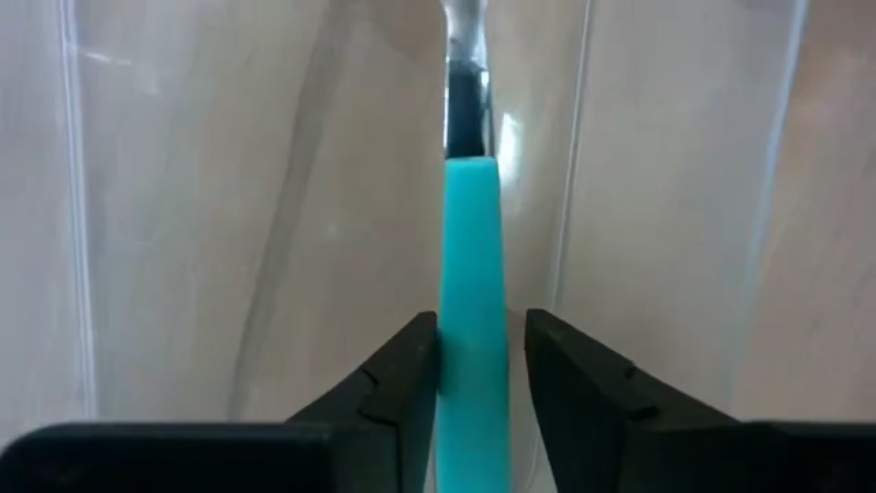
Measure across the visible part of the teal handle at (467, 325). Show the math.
Actual size: about 1.5 cm
Endpoints: (438, 325), (505, 325)
Apparent size = 505 - 438 = 67 px
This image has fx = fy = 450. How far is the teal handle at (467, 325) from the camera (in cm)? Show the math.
Depth = focal length * actual size / apparent size = 450 * 1.5 / 67 = 10.1 cm
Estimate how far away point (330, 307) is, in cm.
11.6
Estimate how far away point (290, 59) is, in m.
0.10
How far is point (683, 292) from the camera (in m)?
0.13
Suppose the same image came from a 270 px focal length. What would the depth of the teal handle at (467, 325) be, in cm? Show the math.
Depth = focal length * actual size / apparent size = 270 * 1.5 / 67 = 6.0 cm
